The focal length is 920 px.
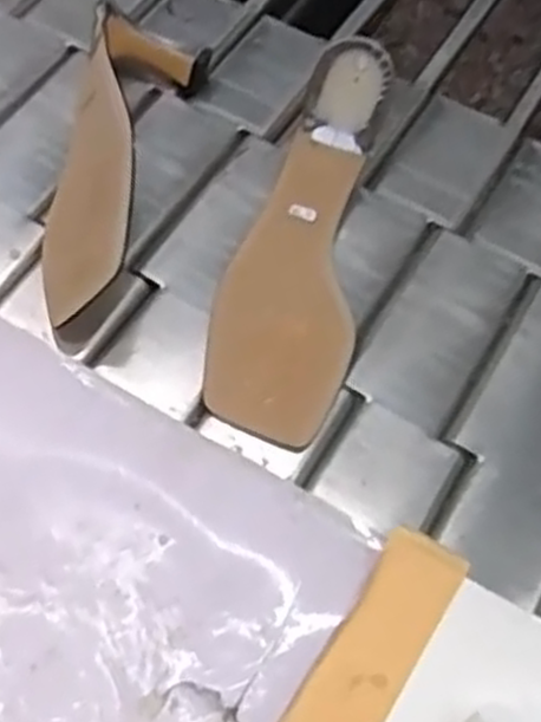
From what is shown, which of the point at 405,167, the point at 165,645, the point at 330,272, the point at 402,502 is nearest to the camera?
the point at 165,645

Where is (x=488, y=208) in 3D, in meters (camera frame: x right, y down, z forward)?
(0.129, -0.090, 0.559)

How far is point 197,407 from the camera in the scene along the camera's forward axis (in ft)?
1.531

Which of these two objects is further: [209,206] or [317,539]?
[209,206]

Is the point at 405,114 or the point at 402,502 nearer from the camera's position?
the point at 402,502

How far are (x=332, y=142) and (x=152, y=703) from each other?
322mm

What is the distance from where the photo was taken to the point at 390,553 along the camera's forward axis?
37.7 cm

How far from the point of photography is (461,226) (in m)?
0.548

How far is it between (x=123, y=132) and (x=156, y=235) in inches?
2.30

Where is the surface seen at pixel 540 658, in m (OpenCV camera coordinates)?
(0.106, 0.117, 0.363)

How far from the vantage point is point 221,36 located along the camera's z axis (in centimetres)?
61.0

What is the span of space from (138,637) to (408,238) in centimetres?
29.0

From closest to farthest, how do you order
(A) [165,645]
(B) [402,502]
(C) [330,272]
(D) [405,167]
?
(A) [165,645], (B) [402,502], (C) [330,272], (D) [405,167]

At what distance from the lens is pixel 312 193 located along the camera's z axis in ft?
1.716

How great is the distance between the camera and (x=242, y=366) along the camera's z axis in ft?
1.566

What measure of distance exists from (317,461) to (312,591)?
0.100 meters

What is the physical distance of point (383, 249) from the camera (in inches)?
21.02

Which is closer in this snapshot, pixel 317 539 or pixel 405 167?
pixel 317 539

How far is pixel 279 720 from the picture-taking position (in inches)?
13.38

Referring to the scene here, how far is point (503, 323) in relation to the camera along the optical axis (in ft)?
1.697

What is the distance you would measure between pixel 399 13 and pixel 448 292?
1.587ft

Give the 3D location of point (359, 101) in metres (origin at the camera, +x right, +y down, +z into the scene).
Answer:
(0.049, -0.143, 0.515)

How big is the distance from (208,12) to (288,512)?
371 mm
